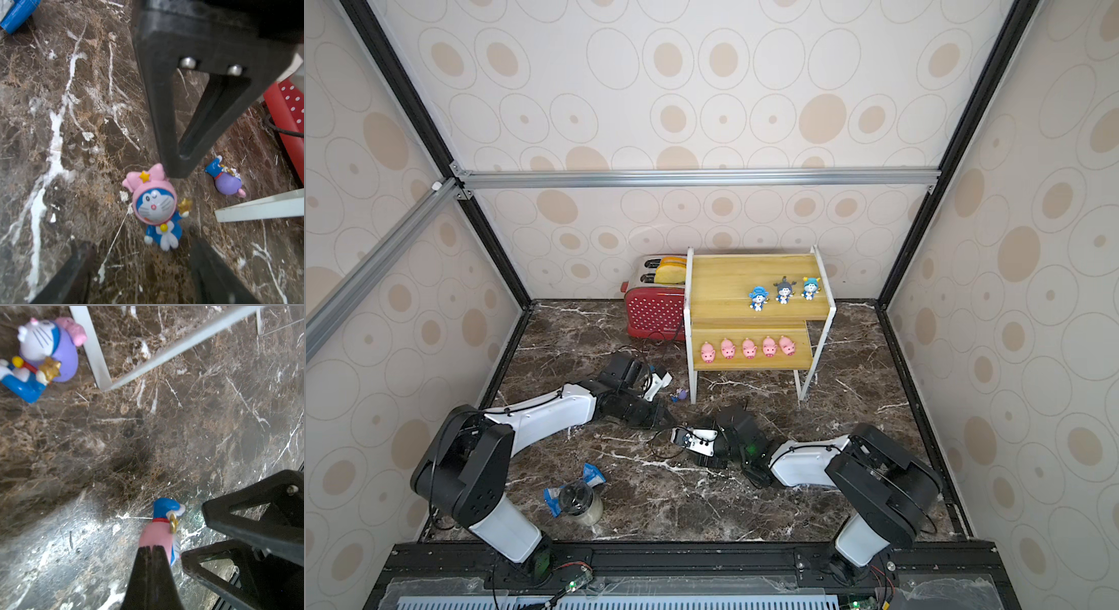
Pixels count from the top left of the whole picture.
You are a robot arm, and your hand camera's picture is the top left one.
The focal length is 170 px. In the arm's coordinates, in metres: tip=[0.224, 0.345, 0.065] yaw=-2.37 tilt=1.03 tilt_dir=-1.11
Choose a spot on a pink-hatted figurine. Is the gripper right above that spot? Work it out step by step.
Pink-hatted figurine: at (155, 203)
Going straight down, the gripper lands at: (115, 247)
Offset right in the picture ≈ 0.004 m
Offset up in the picture ≈ 0.023 m
Picture right, in the arm's axes = (cos(yaw), sin(yaw)) = (cos(-2.37), sin(-2.37)) = (-0.717, -0.697)
Picture up, in the arm's axes = (-sin(yaw), cos(yaw)) = (0.697, -0.717)
Move = offset right × picture right + offset up × picture up = 0.004 × (-0.717, -0.697) + 0.023 × (0.697, -0.717) = (0.013, -0.019) m
New position = tip + move = (0.224, 0.345) + (0.013, -0.019) = (0.237, 0.326) m
Length of the move = √(0.013² + (-0.019)²) = 0.023 m
Lined up (within 0.02 m)? 0.023 ≥ 0.02, so no
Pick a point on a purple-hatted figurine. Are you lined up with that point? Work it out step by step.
Purple-hatted figurine: at (226, 181)
Going straight down, the gripper lands at: (115, 247)
Offset right in the picture ≈ 0.116 m
Offset up in the picture ≈ 0.063 m
Picture right, in the arm's axes = (cos(yaw), sin(yaw)) = (cos(-2.37), sin(-2.37)) = (-0.717, -0.697)
Picture up, in the arm's axes = (-sin(yaw), cos(yaw)) = (0.697, -0.717)
Move = offset right × picture right + offset up × picture up = 0.116 × (-0.717, -0.697) + 0.063 × (0.697, -0.717) = (-0.039, -0.126) m
New position = tip + move = (0.224, 0.345) + (-0.039, -0.126) = (0.185, 0.219) m
Length of the move = √((-0.039)² + (-0.126)²) = 0.132 m
Lined up (within 0.02 m)? 0.132 ≥ 0.02, so no
